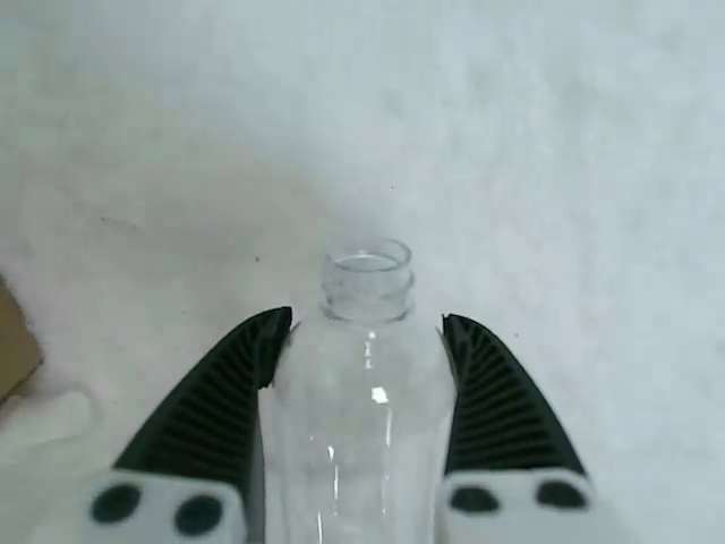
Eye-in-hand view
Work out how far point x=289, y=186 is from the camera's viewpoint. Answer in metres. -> 0.14
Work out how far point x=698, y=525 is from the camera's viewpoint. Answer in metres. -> 0.19
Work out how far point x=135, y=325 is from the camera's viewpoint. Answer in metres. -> 0.16
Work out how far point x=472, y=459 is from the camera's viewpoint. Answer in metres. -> 0.09
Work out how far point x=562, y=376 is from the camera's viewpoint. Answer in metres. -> 0.16
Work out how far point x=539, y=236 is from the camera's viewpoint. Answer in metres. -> 0.14
